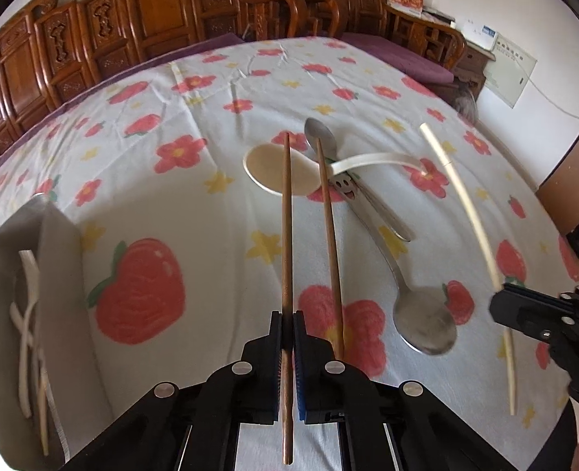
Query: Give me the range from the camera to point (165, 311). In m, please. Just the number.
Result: 0.142
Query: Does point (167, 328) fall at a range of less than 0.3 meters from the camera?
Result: yes
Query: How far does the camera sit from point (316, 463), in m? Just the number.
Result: 0.097
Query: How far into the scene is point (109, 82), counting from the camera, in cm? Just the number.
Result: 63.2
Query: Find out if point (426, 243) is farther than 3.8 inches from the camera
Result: yes
